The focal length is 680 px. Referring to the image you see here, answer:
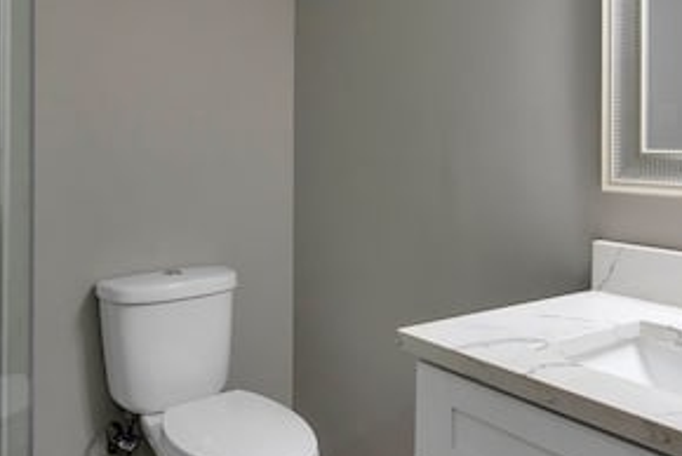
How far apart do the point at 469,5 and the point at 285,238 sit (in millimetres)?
1062

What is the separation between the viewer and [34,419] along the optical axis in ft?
6.44

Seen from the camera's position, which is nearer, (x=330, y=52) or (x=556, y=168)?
(x=556, y=168)

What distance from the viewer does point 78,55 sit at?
6.27 ft

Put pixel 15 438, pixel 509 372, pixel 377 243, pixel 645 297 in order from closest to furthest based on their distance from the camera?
1. pixel 509 372
2. pixel 645 297
3. pixel 15 438
4. pixel 377 243

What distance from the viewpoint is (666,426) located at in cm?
83

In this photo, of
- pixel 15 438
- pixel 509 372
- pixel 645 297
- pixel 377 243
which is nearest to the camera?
pixel 509 372

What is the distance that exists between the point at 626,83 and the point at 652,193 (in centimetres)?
24

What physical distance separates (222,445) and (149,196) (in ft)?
2.66

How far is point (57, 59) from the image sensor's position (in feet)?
6.17

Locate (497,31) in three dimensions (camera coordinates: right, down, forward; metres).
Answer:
(0.39, -0.50, 1.69)

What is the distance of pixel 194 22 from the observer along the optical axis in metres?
2.12

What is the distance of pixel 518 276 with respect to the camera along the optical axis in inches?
67.4

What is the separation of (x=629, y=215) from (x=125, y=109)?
55.8 inches

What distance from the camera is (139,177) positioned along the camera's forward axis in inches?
81.6

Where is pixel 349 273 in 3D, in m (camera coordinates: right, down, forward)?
(0.02, 0.14, 2.20)

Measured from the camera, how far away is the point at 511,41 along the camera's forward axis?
1664mm

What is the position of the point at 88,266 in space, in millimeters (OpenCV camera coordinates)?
(-758, 110, 2004)

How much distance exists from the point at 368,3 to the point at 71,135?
973 mm

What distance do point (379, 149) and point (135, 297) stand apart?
2.74 ft

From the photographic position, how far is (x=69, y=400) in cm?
204

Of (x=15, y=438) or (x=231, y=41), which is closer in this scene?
(x=15, y=438)
